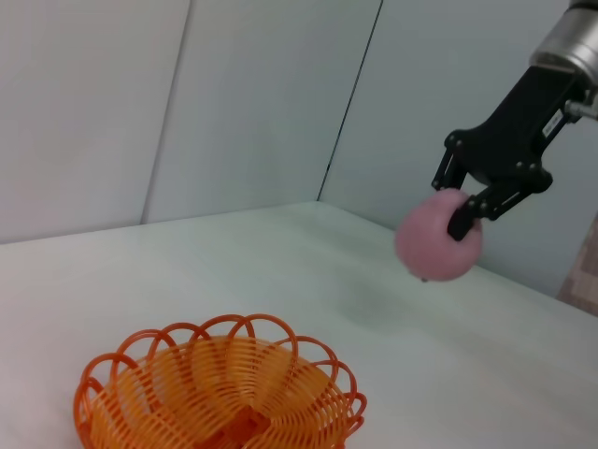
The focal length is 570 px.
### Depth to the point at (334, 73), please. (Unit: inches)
32.6 in.

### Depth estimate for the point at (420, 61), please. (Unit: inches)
33.7 in.

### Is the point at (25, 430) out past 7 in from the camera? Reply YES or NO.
YES.

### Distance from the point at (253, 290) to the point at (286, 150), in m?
0.320 m.

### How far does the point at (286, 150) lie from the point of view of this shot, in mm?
797 mm.

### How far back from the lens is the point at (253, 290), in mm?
526 mm.

